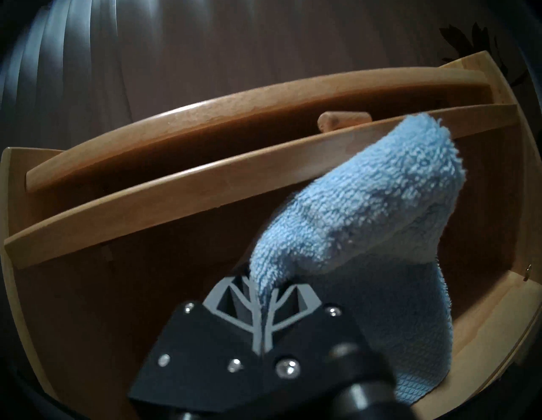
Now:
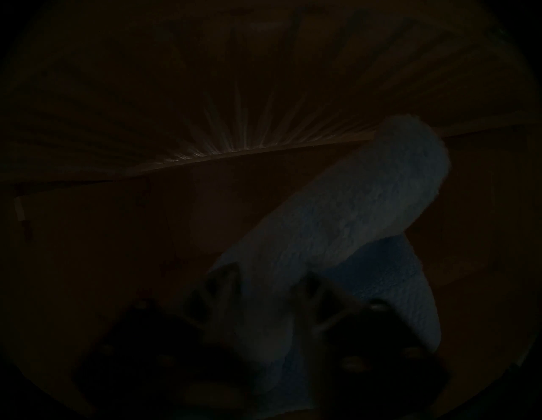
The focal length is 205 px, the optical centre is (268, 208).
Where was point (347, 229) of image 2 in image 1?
moved
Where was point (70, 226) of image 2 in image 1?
[133, 258]
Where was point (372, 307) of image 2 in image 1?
on the gripper
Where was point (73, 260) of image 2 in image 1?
[140, 281]
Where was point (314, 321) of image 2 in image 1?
on the gripper
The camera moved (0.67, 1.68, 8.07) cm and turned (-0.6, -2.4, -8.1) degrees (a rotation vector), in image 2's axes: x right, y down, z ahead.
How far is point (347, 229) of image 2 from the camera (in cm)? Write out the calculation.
In image 1: it moved, so can't triangulate
Depth ≈ 8.9 cm
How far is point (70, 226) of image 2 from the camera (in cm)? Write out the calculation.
In image 1: (133, 258)
Lens distortion: too large to triangulate
Depth ≈ 12.7 cm
